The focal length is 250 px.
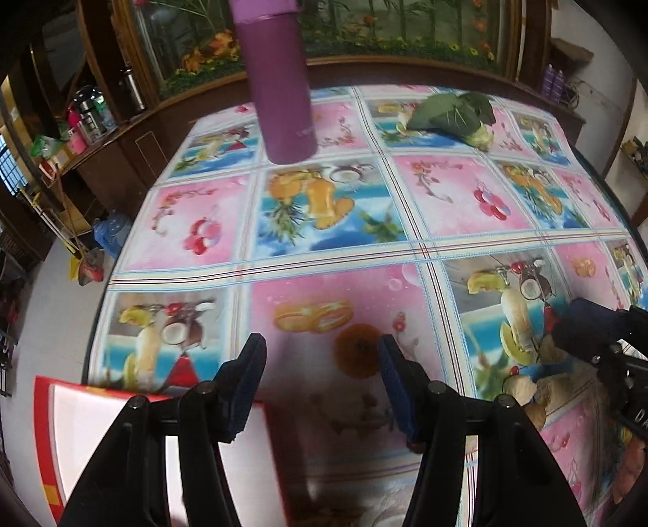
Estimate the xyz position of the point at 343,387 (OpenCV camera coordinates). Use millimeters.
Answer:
(13, 69, 141)

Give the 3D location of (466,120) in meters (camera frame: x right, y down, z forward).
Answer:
(0.191, -0.202, 0.242)

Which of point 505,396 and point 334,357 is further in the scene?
point 334,357

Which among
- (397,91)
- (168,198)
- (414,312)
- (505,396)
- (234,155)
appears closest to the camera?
(505,396)

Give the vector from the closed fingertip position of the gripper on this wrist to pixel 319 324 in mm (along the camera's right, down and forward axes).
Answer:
(-1, -2, 34)

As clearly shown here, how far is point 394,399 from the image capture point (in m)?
0.09

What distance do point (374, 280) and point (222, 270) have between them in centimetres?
12.2

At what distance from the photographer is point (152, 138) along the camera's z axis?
906 millimetres

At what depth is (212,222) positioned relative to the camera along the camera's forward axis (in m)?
0.23

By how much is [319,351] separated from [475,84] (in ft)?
4.49

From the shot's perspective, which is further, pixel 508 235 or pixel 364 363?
pixel 508 235

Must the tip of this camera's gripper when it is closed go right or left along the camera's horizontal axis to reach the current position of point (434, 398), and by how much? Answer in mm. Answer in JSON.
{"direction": "right", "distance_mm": 38}

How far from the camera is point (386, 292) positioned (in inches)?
6.72

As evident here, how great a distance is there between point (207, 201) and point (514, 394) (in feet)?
1.06

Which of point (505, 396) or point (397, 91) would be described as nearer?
point (505, 396)

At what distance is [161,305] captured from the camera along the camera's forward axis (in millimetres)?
182

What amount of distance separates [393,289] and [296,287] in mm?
70

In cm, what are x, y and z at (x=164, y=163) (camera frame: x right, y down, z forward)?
(-84.2, -59.0, 105.2)

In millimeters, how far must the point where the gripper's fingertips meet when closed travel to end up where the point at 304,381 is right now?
36

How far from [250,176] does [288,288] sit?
16.1cm

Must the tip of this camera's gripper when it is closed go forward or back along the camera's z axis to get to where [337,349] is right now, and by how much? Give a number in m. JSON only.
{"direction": "forward", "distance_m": 0.023}

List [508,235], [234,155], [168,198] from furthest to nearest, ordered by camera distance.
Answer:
[234,155] → [168,198] → [508,235]

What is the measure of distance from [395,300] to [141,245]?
253 millimetres

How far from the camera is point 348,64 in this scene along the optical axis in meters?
0.77

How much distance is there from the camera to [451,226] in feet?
0.64

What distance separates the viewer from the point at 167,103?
807 millimetres

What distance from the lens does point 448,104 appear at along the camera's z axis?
253 millimetres
